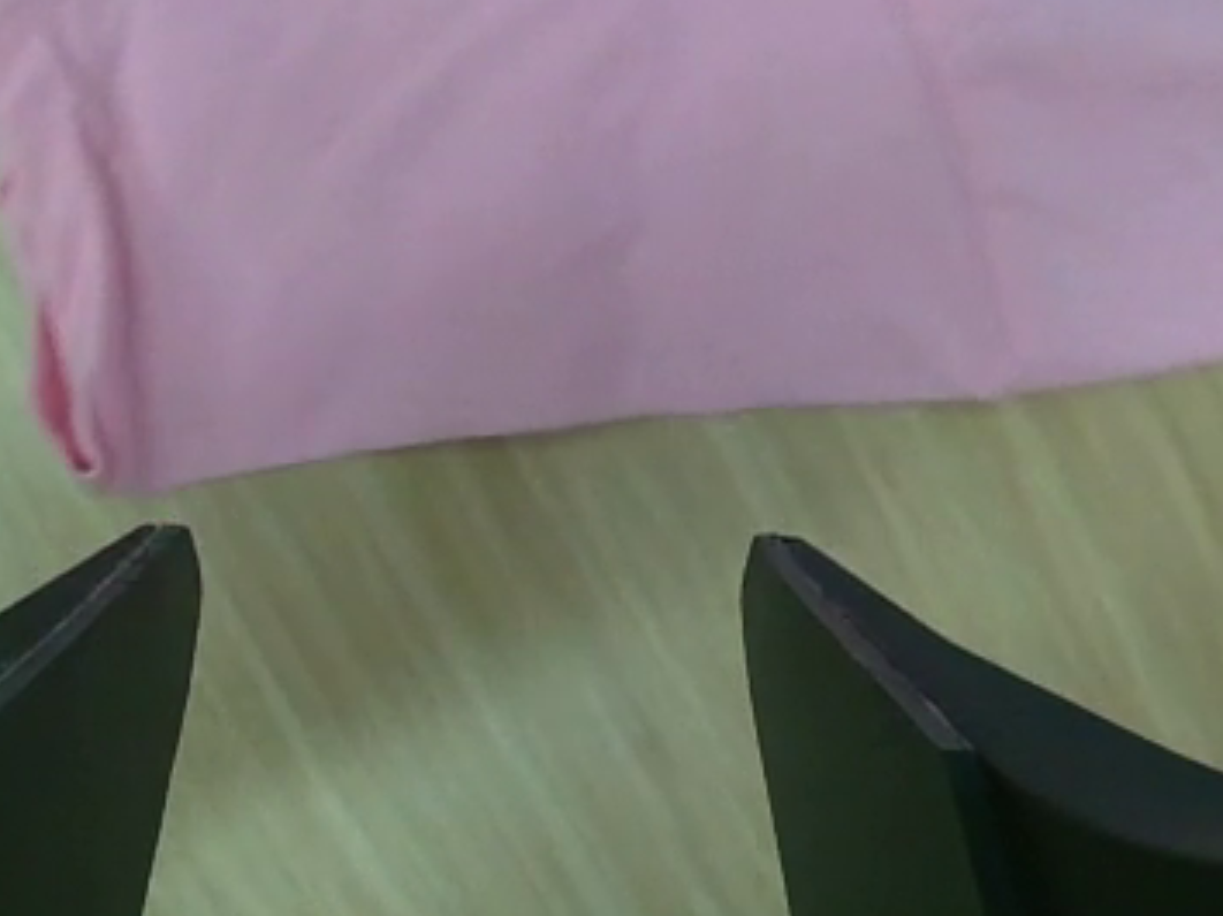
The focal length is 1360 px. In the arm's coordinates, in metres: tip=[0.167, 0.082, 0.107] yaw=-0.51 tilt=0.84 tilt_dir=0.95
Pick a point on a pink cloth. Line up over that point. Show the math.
Pink cloth: pixel (544, 1)
Where the gripper would land: (406, 485)
Gap right in the picture ≈ 0.023 m
Gap up in the picture ≈ 0.085 m
Picture right, in the arm's axes = (cos(yaw), sin(yaw)) = (cos(-0.51), sin(-0.51)) = (0.873, -0.488)
Picture up, in the arm's axes = (-sin(yaw), cos(yaw)) = (0.488, 0.873)
Move = gap right × picture right + gap up × picture up = 0.023 × (0.873, -0.488) + 0.085 × (0.488, 0.873) = (0.062, 0.063) m
New position = tip + move = (0.167, 0.082) + (0.062, 0.063) = (0.229, 0.145) m
Distance to move = √(0.062² + 0.063²) = 0.088 m
Already lined up (within 0.02 m)? 0.088 ≥ 0.02, so no
